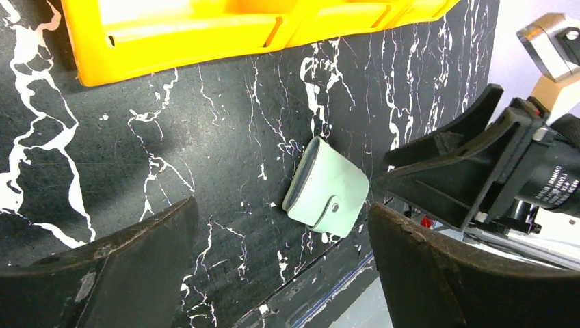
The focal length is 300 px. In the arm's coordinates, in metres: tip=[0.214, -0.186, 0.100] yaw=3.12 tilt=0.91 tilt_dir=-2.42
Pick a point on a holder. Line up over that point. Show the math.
Holder: pixel (335, 184)
Where the gripper would land: (197, 164)
Offset right in the image ≈ 0.136 m
Offset up in the image ≈ -0.046 m
Image right, in the arm's axes = (cos(yaw), sin(yaw)) = (cos(3.12), sin(3.12)) = (-1.000, 0.022)
Image up, in the arm's axes = (-sin(yaw), cos(yaw)) = (-0.022, -1.000)
Move = offset right * image right + offset up * image up = 0.136 * (-1.000, 0.022) + (-0.046) * (-0.022, -1.000) = (-0.135, 0.049) m
Goal = tip + move = (0.214, -0.186) + (-0.135, 0.049) = (0.079, -0.137) m
Length of the move = sqrt((-0.135)^2 + 0.049^2) = 0.144 m
Already lined up (within 0.02 m)? 0.144 >= 0.02, so no
